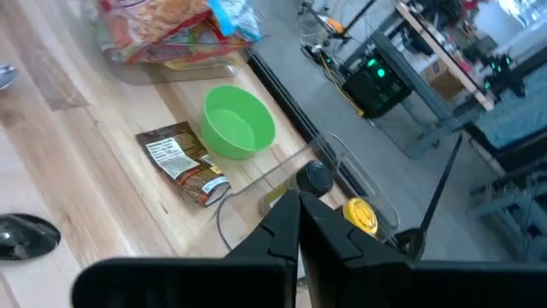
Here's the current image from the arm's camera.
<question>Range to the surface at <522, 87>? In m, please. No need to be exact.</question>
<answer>about 2.62 meters</answer>
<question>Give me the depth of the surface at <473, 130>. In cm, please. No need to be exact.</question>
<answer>about 457 centimeters</answer>
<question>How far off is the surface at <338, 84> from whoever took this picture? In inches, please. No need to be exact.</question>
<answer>about 118 inches</answer>
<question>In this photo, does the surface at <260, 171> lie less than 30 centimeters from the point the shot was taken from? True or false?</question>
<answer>false</answer>
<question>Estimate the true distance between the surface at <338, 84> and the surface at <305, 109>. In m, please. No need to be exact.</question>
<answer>about 0.86 meters</answer>
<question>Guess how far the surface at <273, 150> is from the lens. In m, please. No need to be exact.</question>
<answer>about 0.48 meters</answer>
